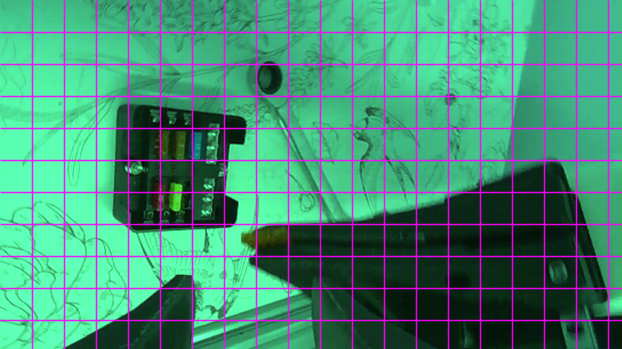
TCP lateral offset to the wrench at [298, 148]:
Right 0.044 meters.
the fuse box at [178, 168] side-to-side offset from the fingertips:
Left 0.050 meters.
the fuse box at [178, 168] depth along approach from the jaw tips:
0.158 meters.
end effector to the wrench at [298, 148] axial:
0.236 meters.
